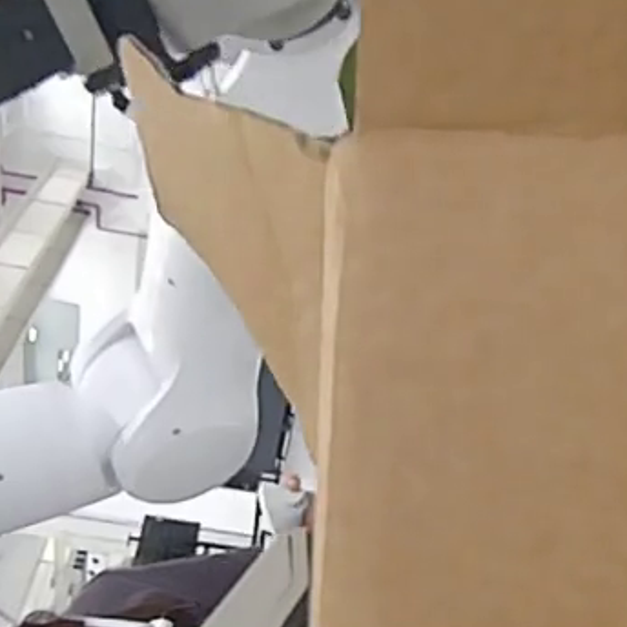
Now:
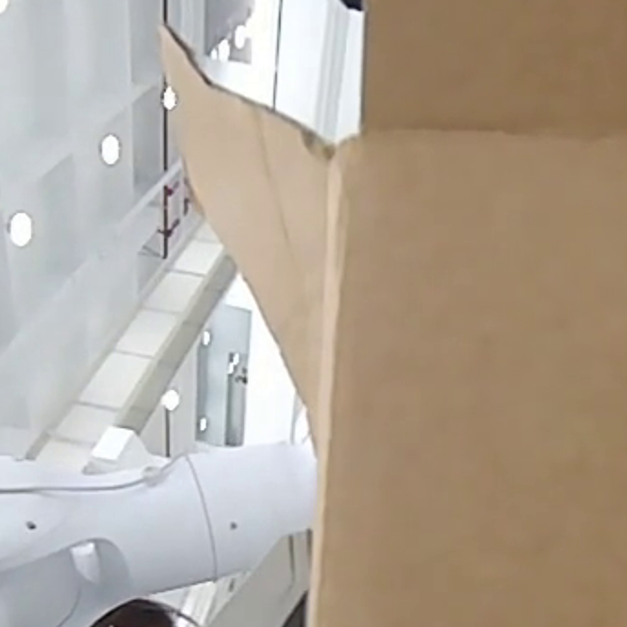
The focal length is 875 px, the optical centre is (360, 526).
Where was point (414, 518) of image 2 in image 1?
moved
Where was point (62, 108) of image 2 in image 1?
out of view
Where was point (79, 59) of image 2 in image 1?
out of view
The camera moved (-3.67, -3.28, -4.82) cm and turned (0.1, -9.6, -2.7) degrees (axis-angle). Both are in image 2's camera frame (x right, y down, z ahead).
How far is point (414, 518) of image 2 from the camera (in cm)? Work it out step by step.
In image 1: it moved, so can't triangulate
Estimated depth ≈ 7.1 cm
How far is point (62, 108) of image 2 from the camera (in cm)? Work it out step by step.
In image 1: out of view, so can't triangulate
Estimated depth ≈ 605.9 cm
